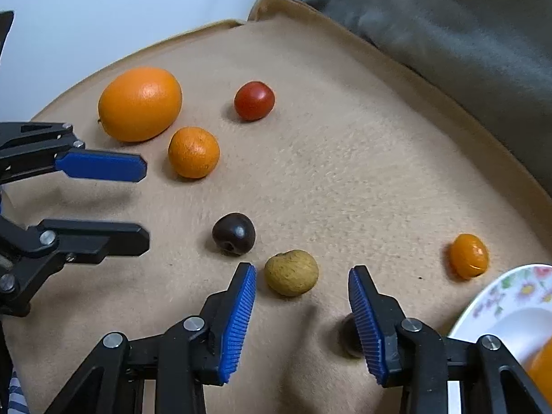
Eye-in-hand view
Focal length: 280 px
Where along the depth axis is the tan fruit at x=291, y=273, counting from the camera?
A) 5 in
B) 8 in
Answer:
A
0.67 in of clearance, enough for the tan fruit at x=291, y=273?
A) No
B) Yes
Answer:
A
